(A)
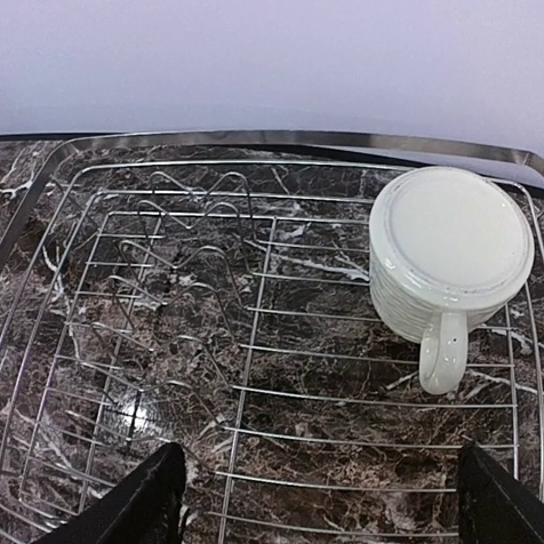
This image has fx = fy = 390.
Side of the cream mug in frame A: right.
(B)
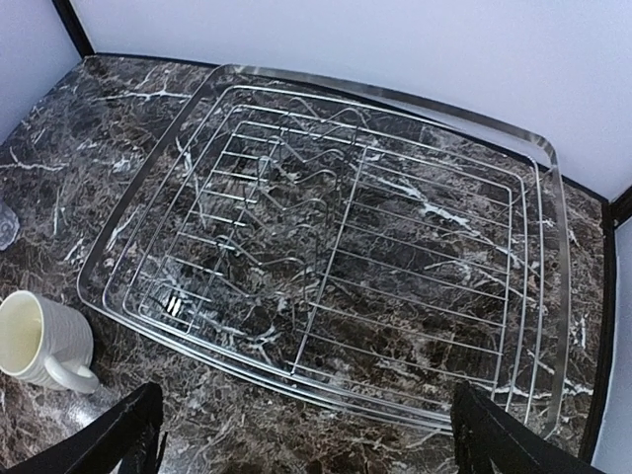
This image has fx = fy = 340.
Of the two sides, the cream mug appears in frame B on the left.
